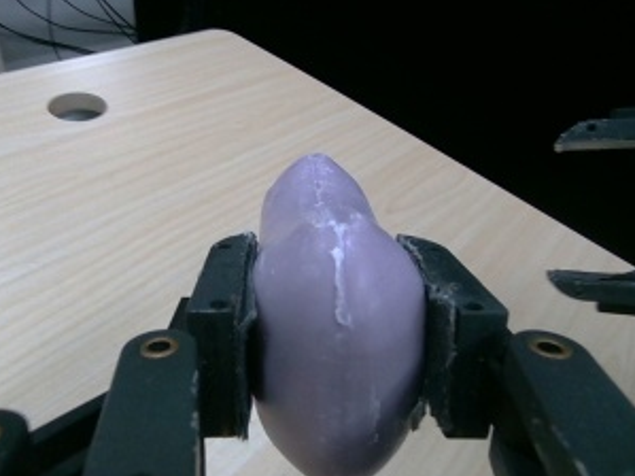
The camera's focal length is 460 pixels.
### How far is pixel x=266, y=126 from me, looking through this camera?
approximately 0.459 m

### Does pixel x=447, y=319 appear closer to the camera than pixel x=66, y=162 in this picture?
yes

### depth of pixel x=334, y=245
approximately 0.076 m

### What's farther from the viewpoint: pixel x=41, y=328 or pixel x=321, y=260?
pixel x=41, y=328

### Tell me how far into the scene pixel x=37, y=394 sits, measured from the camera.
approximately 0.223 m

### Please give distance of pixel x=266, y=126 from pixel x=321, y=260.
approximately 0.404 m

